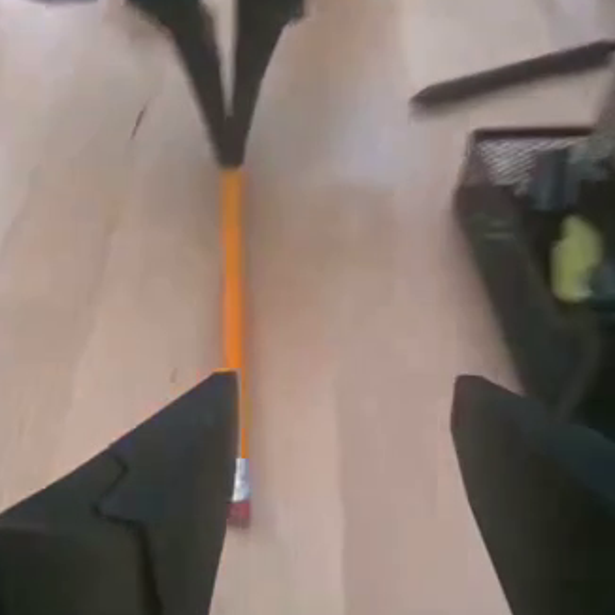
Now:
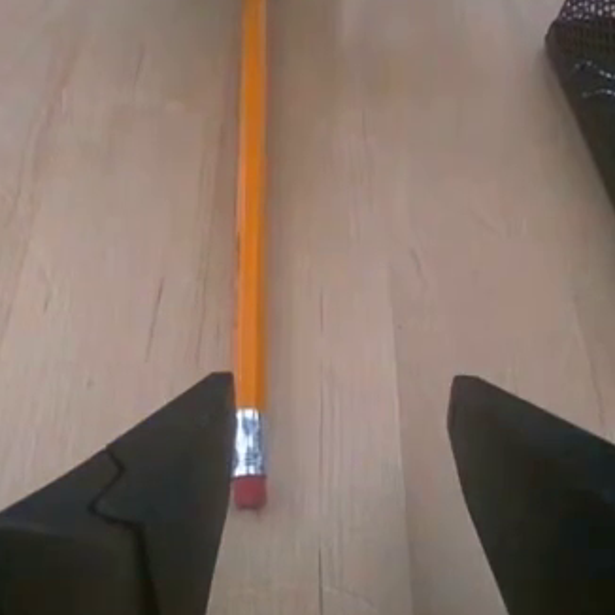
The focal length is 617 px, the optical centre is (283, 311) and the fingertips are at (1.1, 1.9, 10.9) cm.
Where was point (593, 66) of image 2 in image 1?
[486, 216]
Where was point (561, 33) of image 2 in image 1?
[463, 193]
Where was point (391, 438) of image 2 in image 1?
[336, 483]
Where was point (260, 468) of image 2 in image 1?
[247, 496]
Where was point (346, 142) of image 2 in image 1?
[302, 274]
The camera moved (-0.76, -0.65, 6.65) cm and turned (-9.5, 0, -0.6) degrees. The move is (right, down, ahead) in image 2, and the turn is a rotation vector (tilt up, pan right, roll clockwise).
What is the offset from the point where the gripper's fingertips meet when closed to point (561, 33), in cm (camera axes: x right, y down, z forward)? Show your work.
Same point in image 1: (463, 193)
Lens distortion: small
Without the rotation = (463, 193) rotated by (9.5, 0, 0.6) degrees = (473, 84)
Parallax in x = 473 - 561 = -88 px
Pixels from centre = 473 - 283 = 190 px
Depth = (focal length × move right - pixels from centre × move ahead) / parallax = (617 × (-0.76) - 190 × 6.65) / (-88) = (-468.92 - 1263.5) / (-88) = -1732.42 / (-88) = 19.7 cm
Right of the camera ≈ 9.0 cm
Down from the camera ≈ -9.0 cm
From the fingertips = (right, down, depth) - fingertips = (9.0, -9.0, 19.7) - (1.1, 1.9, 10.9) = (7.9, -10.9, 8.8) cm
If I closed now, would that point be between the fingertips? no
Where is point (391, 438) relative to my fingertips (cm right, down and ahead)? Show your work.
Same point in image 1: (336, 483)
Lens distortion: small
Without the rotation = (336, 483) rotated by (9.5, 0, 0.6) degrees = (333, 377)
Parallax in y = 377 - 438 = -61 px
Pixels from centre = 377 - 311 = 66 px
Depth = (focal length × move down - pixels from centre × move ahead) / parallax = (617 × (-0.65) - 66 × 6.65) / (-61) = (-401.05 - 438.9) / (-61) = -839.95 / (-61) = 13.8 cm
Right of the camera = (x - centre x) × depth / focal length = (391 - 283) × 13.8 / 617 = 2.4 cm
Down from the camera = (y - centre y) × depth / focal length = (438 - 311) × 13.8 / 617 = 2.8 cm
From the fingertips = (right, down, depth) - fingertips = (2.4, 2.8, 13.8) - (1.1, 1.9, 10.9) = (1.3, 0.9, 2.9) cm
If I closed now, would that point be between the fingertips? no
